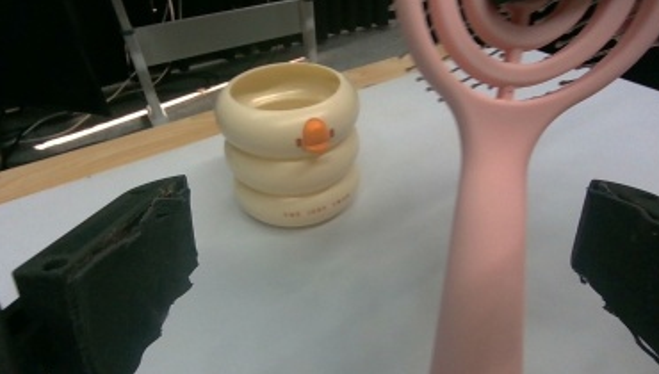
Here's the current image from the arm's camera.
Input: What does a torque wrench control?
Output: How tightly a fastener is turned
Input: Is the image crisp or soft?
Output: Somewhat soft and grainy
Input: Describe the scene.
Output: A cream, ringed cup with an orange beak-like detail stands on a white surface, with a pink vented hairbrush upright in front and to the right. Dark gripper fingers show at the left and right edges. Behind the table are a grey metal frame, cables and a dark background.
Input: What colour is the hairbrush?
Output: The hairbrush is pink.
Input: Find the depth of the cream cup @ (287, 143). I need it in centimeters. Reply in plain English.
Output: The camera is separated from the cream cup @ (287, 143) by 24.4 cm.
